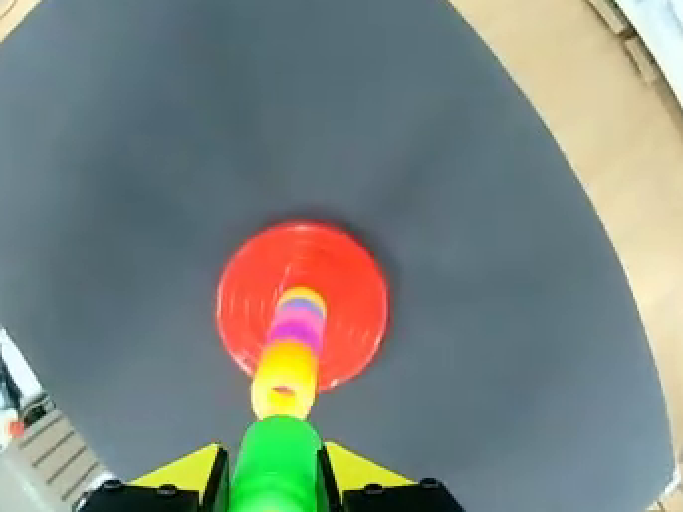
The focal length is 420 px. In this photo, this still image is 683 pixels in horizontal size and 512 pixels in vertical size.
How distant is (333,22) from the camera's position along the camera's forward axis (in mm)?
411

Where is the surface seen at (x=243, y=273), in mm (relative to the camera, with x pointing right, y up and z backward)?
(-94, -17, -400)

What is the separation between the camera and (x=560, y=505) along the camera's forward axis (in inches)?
18.37

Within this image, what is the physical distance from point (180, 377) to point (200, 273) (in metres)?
0.119

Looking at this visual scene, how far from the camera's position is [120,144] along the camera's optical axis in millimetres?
406

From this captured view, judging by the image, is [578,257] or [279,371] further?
[578,257]

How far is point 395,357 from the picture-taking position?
436 millimetres

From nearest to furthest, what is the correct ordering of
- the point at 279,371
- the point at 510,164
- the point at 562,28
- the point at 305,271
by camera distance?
the point at 279,371 < the point at 305,271 < the point at 510,164 < the point at 562,28

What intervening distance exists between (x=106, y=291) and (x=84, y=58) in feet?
0.936

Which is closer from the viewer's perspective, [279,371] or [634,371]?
[279,371]

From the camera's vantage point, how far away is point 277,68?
411 millimetres

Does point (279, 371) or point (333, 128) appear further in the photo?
point (333, 128)

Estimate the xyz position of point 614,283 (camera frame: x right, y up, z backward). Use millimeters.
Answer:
(343, -25, -446)

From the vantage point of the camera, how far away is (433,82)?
42.0 cm

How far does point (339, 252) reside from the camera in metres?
0.403

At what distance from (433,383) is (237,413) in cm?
21.8

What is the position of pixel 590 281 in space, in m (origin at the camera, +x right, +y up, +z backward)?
(0.301, -0.023, -0.444)

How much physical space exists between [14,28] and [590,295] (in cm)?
81.9

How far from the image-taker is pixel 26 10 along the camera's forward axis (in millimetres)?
1141

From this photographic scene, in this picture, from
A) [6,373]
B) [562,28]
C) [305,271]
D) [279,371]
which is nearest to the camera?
[279,371]

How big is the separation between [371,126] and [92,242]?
32.7 cm

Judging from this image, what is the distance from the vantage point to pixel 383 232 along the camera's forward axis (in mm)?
427

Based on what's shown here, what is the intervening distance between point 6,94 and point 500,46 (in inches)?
50.56
